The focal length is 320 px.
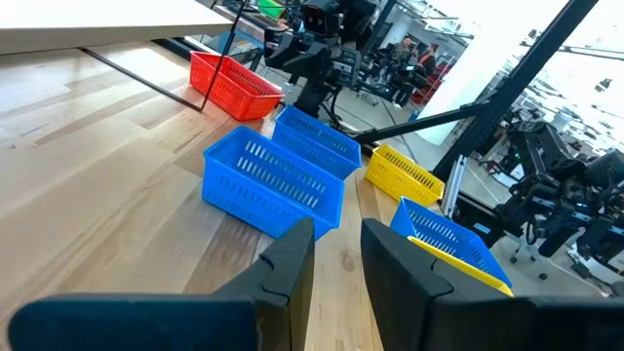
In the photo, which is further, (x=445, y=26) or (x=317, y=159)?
(x=445, y=26)

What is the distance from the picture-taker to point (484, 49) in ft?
11.78

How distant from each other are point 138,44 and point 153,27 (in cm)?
45.0

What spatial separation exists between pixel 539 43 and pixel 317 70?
47.7 centimetres

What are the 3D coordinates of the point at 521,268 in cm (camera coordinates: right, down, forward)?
(159.3, 69.3, 240.7)

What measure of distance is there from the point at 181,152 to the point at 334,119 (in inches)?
16.06

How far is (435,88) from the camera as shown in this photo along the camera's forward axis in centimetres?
386.8

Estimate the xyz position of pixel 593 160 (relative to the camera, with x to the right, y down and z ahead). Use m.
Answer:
(0.634, -0.041, 0.710)

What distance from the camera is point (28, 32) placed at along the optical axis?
0.499 ft

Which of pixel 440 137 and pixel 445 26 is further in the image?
pixel 445 26

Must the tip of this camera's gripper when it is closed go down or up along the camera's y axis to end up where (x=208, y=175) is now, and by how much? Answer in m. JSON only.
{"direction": "up", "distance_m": 0.023}

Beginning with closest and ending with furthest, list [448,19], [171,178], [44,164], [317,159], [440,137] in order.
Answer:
1. [44,164]
2. [171,178]
3. [317,159]
4. [440,137]
5. [448,19]

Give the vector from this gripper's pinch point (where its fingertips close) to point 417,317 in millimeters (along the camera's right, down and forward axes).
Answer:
(11, 9, -45)

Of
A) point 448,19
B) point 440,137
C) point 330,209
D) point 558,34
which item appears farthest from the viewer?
point 448,19

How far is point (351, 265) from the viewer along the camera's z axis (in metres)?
0.38

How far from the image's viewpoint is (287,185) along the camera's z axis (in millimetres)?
426

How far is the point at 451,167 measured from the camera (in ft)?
2.45

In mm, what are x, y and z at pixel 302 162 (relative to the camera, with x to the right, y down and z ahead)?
(-15, -21, 416)

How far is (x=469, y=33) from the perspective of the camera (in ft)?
11.86

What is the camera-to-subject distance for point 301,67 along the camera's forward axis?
457mm

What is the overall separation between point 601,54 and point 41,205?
4721 mm

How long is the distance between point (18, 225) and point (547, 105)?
4708 millimetres

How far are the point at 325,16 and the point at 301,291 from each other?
1.514ft

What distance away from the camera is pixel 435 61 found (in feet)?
12.28

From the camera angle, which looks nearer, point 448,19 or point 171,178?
point 171,178

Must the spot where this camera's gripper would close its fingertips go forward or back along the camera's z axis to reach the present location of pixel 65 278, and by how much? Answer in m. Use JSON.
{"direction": "forward", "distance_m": 0.102}

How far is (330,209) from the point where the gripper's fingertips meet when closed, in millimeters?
282
